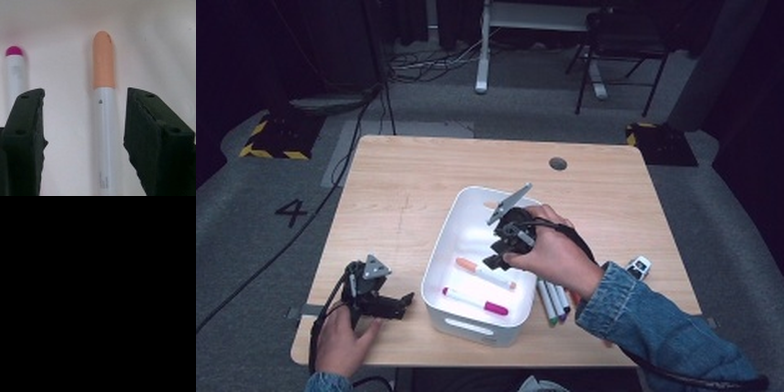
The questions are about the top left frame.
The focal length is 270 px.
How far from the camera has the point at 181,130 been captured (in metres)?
0.075

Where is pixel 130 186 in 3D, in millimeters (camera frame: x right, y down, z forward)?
(24, 68, 214)

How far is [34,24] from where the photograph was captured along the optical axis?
199 mm

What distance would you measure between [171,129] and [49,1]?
138mm

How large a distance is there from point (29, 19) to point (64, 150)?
10.3cm

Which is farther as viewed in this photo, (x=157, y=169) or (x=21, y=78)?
(x=21, y=78)

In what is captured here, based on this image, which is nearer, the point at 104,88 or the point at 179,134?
the point at 179,134

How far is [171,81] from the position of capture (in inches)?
8.98

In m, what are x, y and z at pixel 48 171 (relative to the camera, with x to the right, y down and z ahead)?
(-0.039, 0.057, 0.208)

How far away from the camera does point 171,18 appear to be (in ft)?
0.737

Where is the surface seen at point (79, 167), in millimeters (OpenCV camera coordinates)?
(-15, 54, 212)

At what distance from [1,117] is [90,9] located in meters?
0.109

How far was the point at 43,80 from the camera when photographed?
223 millimetres

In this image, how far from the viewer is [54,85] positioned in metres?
0.223

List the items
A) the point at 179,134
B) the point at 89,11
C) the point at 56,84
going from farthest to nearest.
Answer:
the point at 56,84 → the point at 89,11 → the point at 179,134

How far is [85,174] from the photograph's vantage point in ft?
0.696

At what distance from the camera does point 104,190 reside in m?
0.210

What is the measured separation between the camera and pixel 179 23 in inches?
8.95

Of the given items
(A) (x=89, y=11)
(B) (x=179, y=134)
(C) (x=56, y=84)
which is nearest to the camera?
(B) (x=179, y=134)

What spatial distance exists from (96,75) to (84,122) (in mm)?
39

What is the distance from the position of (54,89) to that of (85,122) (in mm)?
38

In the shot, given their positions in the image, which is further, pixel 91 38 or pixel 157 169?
pixel 91 38

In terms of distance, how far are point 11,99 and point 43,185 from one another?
0.234 feet
